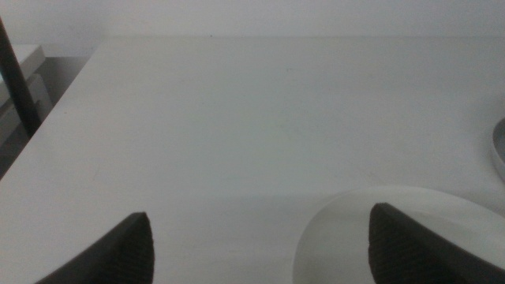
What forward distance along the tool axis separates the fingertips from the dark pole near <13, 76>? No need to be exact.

27 centimeters.

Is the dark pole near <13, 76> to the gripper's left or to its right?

Left.

